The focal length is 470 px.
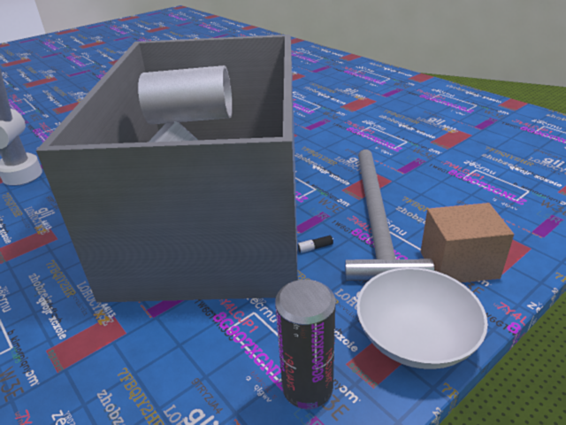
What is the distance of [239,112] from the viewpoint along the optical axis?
0.85 m

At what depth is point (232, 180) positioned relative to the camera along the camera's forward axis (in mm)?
494

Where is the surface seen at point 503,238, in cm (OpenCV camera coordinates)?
(26.5, 3.1, 56.4)

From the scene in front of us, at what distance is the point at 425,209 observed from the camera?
735 mm

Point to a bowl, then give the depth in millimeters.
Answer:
(421, 317), 554 millimeters

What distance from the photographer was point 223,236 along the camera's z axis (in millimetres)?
539

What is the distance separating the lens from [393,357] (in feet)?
1.56

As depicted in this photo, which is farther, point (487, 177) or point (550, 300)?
point (487, 177)

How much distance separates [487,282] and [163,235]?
409 mm

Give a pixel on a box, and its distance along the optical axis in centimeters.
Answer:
(467,242), 56.2 centimeters

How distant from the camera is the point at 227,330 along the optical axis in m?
0.56

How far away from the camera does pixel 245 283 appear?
583mm

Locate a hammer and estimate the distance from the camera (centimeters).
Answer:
(378, 231), 65.7 centimeters

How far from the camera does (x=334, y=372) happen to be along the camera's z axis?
0.50m

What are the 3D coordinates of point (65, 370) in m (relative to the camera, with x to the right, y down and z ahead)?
(-0.241, 0.175, 0.522)

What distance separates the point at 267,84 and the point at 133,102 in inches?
8.97

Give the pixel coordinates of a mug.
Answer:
[186, 95]

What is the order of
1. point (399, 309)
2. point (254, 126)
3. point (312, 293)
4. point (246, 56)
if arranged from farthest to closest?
point (254, 126) → point (246, 56) → point (399, 309) → point (312, 293)

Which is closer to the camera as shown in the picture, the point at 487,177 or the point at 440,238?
the point at 440,238

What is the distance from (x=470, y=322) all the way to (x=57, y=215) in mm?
639

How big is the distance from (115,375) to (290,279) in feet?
0.74
